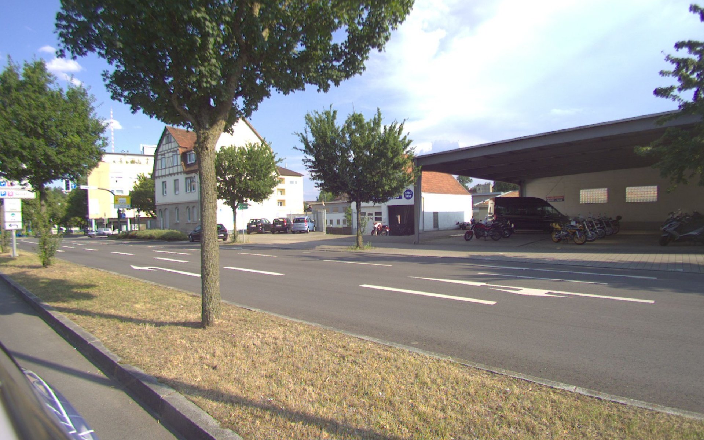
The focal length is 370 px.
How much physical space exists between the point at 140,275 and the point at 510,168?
22.8 m

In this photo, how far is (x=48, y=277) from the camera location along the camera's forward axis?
993cm

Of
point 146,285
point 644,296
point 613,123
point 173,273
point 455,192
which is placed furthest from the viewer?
point 455,192

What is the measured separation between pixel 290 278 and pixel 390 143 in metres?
9.50

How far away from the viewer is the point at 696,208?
2700cm

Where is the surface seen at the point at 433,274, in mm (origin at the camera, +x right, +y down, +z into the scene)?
(2444, 1505, 10215)

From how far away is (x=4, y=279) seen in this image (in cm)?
971

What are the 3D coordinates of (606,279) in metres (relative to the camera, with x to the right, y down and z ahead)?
(6.27, 1.43, 8.82)

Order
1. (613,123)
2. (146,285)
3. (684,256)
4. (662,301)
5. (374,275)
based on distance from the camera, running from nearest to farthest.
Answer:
(662,301) < (146,285) < (374,275) < (684,256) < (613,123)

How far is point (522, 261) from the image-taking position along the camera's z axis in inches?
502

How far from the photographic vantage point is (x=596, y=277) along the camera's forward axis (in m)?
9.14

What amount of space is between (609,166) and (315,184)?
23088mm

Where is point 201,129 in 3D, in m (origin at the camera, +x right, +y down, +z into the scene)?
(-1.69, -1.00, 4.26)

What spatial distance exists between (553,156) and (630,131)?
17.4 ft

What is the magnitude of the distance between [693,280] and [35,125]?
17.2 meters

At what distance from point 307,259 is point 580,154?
18.4 m

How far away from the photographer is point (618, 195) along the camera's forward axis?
30.4 metres

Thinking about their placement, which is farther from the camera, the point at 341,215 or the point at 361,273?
the point at 341,215

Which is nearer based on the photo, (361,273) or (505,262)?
(361,273)

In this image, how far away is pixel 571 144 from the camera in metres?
19.2

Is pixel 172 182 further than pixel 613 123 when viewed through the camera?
Yes

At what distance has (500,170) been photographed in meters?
25.4

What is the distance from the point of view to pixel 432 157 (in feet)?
65.9
